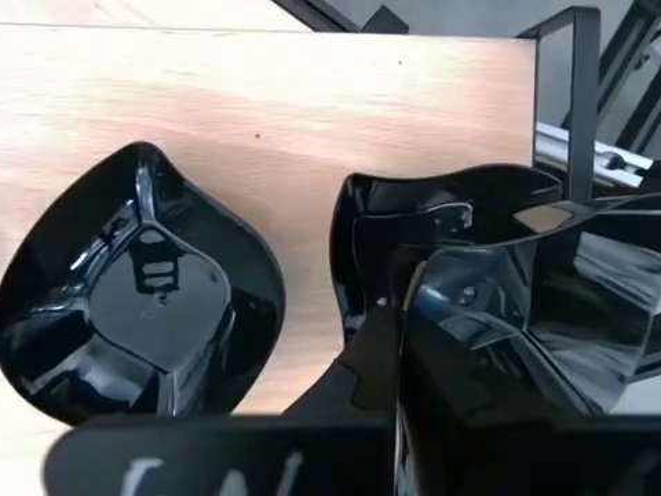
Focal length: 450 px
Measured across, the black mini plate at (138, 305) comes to 0.088 meters.
